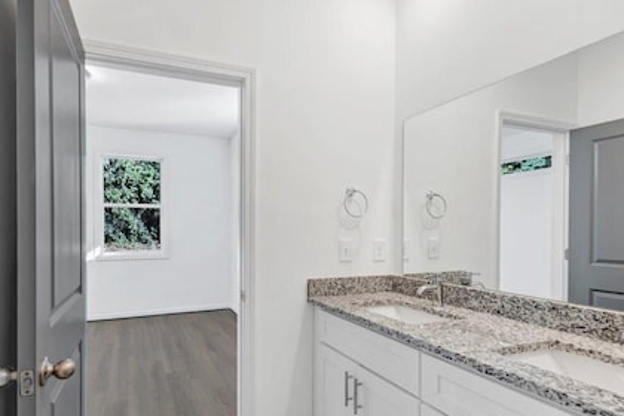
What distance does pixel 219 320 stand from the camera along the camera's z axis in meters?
4.98

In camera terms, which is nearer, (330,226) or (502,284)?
(502,284)

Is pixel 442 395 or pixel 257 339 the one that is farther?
pixel 257 339

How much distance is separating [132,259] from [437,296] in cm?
429

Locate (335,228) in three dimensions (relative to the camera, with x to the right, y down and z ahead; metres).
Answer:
(0.12, 0.12, 2.21)

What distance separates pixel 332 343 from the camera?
75.4 inches

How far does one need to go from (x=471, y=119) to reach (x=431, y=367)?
128cm

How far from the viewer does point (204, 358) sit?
3.51 m

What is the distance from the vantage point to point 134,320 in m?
4.83

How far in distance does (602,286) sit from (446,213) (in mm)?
802

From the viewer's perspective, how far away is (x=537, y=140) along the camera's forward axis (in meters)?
1.76

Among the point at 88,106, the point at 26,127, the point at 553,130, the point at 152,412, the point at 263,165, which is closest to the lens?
the point at 26,127

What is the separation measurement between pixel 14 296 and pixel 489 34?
220 cm

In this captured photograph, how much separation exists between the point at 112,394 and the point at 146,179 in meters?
3.19

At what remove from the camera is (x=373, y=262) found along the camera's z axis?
234 cm

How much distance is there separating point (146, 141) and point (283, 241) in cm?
390

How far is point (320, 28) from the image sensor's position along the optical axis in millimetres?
2227

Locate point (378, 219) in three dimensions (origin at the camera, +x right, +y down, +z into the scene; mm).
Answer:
(384, 77, 2368)

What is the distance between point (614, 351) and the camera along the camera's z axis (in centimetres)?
129

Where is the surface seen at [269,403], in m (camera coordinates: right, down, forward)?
(-0.24, 1.06, 1.96)

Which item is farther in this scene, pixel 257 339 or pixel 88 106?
pixel 88 106

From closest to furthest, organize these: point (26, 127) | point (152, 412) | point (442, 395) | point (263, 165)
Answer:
point (26, 127) < point (442, 395) < point (263, 165) < point (152, 412)

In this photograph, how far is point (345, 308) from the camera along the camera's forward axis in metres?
1.85
